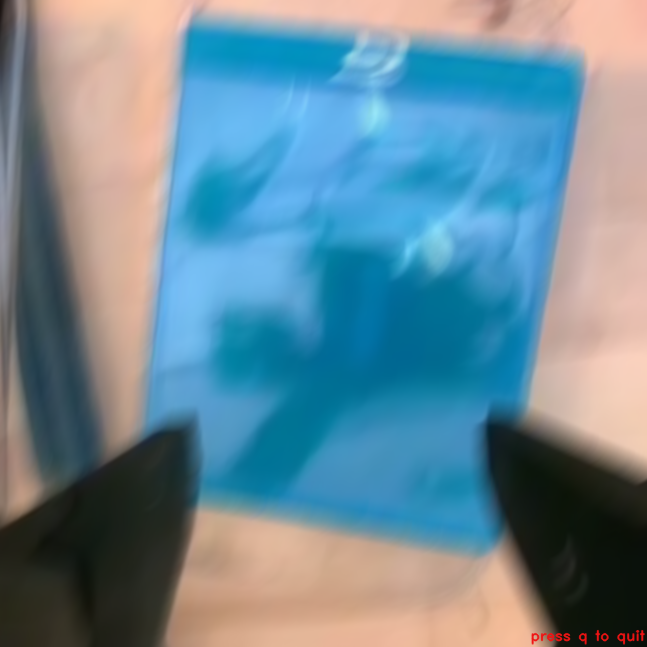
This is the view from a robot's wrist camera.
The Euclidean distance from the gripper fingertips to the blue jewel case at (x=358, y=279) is 3.9 inches.
